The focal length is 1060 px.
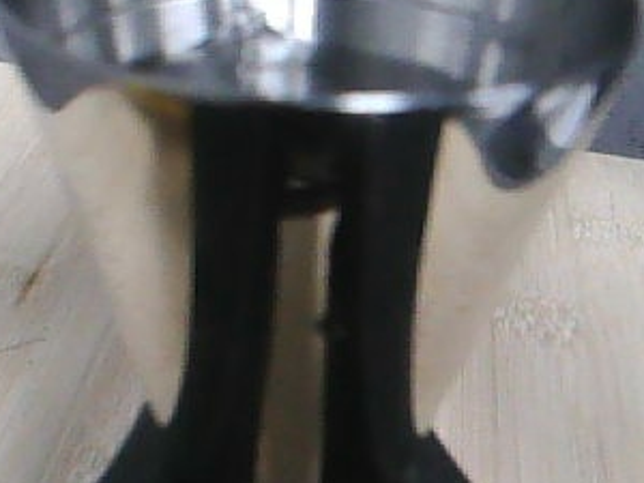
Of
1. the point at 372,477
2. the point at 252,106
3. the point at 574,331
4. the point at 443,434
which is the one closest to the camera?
the point at 252,106

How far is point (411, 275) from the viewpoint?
0.230 feet

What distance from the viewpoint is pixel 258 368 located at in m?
0.07

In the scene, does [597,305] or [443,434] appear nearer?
[443,434]

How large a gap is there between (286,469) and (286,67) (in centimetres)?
3.8

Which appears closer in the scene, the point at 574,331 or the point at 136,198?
the point at 136,198

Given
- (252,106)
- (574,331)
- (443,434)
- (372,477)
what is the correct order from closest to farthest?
(252,106) < (372,477) < (443,434) < (574,331)

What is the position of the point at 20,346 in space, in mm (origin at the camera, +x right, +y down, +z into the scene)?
(-63, 22, 221)

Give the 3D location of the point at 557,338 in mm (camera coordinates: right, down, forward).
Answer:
(53, 22, 244)

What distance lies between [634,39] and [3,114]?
0.814 feet

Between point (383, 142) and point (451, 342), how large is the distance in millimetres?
25

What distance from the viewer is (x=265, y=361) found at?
74 millimetres

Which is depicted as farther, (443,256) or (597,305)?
(597,305)

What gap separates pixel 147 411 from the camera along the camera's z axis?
10.8cm

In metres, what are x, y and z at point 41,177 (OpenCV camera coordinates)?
(-0.073, -0.017, 0.275)

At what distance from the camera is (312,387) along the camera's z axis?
0.08 meters

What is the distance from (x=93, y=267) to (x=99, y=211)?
0.18 m

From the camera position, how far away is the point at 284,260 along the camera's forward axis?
66 mm

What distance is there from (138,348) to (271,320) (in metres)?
0.02

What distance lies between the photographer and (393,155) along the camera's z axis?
2.42 inches

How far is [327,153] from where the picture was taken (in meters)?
0.06

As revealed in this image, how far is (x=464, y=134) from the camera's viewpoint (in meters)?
0.06

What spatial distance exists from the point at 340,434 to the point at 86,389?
0.14 meters
